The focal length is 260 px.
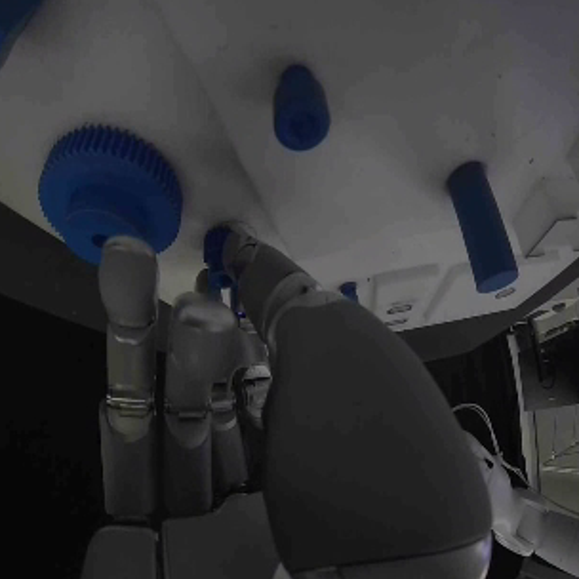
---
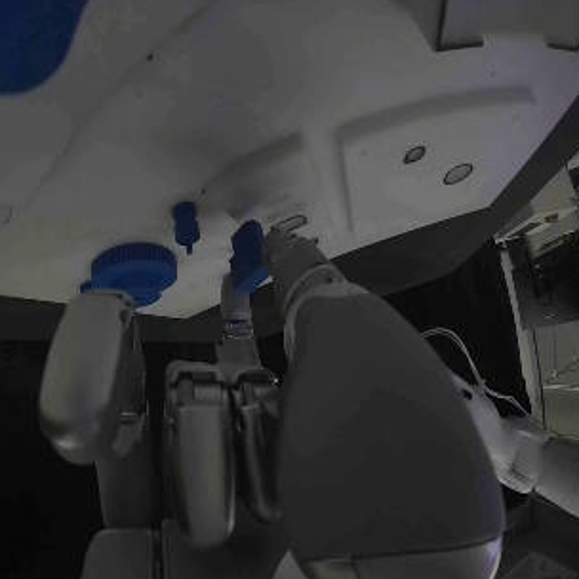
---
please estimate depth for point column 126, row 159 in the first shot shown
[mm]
73mm
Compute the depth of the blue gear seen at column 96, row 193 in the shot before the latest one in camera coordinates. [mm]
74mm
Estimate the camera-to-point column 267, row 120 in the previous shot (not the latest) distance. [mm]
69mm
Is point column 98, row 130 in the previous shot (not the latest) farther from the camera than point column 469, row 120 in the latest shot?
No
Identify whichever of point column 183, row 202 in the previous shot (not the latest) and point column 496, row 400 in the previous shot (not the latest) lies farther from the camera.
Point column 496, row 400 in the previous shot (not the latest)
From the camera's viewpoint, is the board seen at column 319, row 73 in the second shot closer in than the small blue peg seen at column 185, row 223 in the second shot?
Yes
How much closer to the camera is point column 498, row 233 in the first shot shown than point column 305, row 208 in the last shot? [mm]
86mm
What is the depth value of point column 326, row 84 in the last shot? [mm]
91mm
